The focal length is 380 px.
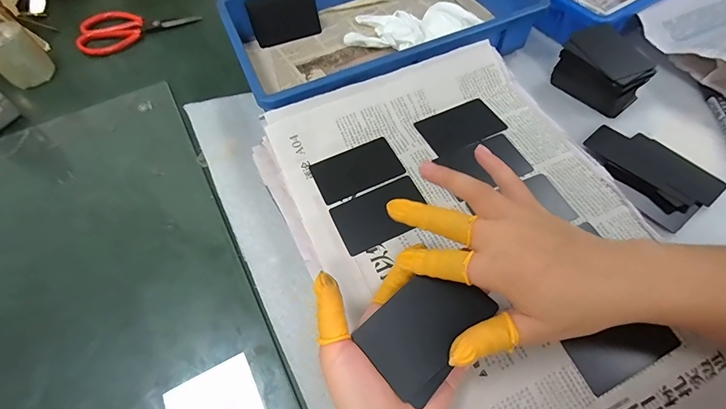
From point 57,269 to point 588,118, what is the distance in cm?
59.2

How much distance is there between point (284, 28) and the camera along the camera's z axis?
548 millimetres

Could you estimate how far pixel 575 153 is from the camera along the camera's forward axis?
1.252 feet

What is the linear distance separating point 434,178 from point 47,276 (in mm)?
377

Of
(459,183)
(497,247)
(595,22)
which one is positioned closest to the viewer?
(497,247)

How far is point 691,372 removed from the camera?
0.926 ft

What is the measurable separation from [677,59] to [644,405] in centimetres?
41.8

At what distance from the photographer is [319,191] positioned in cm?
37.2

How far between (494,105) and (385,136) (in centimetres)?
12.8

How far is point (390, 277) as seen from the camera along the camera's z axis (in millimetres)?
279

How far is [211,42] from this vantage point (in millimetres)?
572

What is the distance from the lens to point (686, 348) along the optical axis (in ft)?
0.951

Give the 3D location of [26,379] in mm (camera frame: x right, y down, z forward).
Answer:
(-283, 147, 320)

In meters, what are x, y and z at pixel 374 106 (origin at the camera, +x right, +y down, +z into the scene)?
(0.013, -0.104, 0.407)

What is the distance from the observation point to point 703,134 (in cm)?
43.1

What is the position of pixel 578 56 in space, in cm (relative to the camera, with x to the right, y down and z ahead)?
(24.7, -17.0, 43.6)

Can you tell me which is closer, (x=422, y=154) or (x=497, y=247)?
(x=497, y=247)

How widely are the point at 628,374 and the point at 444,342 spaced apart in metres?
0.144

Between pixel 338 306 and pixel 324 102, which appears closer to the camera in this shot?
pixel 338 306

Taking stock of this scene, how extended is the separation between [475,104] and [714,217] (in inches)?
10.45

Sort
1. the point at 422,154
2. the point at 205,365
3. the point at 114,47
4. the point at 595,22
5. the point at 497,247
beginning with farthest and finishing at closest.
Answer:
the point at 114,47 → the point at 595,22 → the point at 422,154 → the point at 205,365 → the point at 497,247

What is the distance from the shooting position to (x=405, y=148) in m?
0.390

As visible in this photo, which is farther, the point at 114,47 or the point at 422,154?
the point at 114,47
